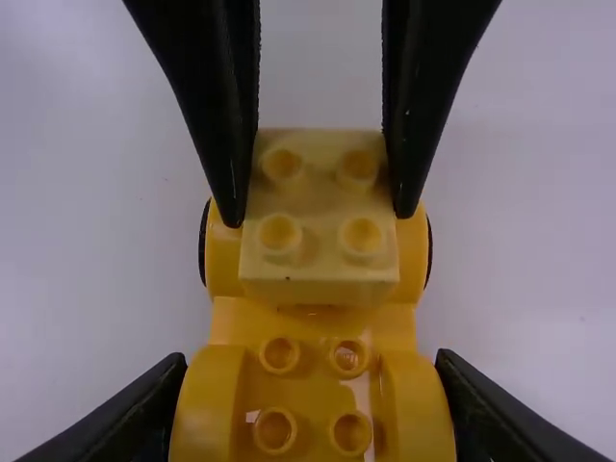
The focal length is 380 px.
In the real world, how wide is the block at 320,244? Use centimetres. Answer in a sentence. In reality, the block at 320,244 is 3.3 centimetres wide.
what is distance of the block at 320,244 to the camera
Use centimetres. Answer in a sentence. From the viewpoint of this photo, the block at 320,244 is 7.9 centimetres away.
